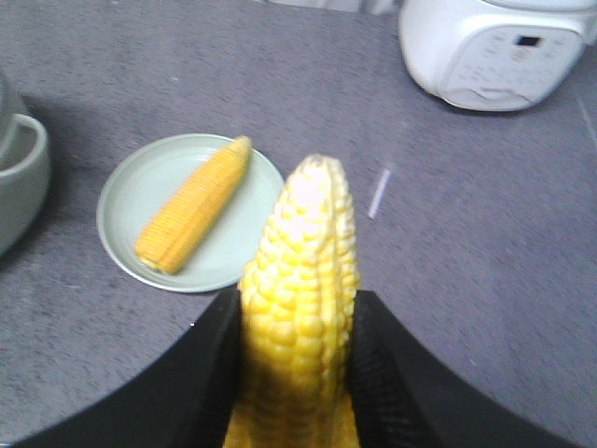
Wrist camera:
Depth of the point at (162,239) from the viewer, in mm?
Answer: approximately 426 millimeters
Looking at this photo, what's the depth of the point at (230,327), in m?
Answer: approximately 0.097 meters
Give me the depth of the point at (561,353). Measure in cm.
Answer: approximately 44.2 centimeters
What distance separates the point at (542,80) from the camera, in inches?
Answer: approximately 21.7 inches
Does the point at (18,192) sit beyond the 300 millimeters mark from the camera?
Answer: yes
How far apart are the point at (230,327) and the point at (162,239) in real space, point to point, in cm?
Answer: approximately 34.7 centimeters
